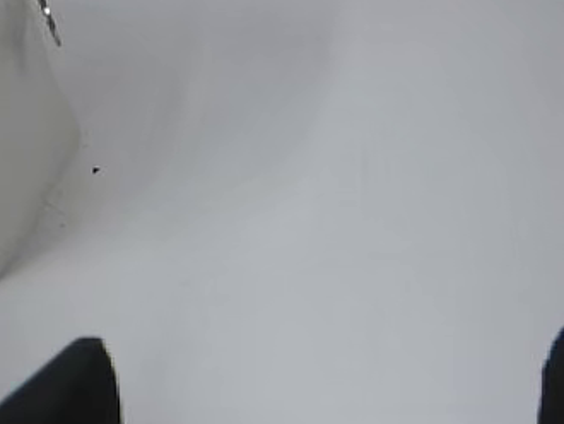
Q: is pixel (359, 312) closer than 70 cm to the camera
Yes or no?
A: yes
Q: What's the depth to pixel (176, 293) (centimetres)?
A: 41.4 cm
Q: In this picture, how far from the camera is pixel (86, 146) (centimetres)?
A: 47.9 cm
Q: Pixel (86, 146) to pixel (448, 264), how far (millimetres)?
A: 213 mm
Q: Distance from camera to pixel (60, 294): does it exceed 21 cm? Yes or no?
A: yes
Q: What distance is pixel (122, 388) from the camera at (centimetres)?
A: 38.8 cm
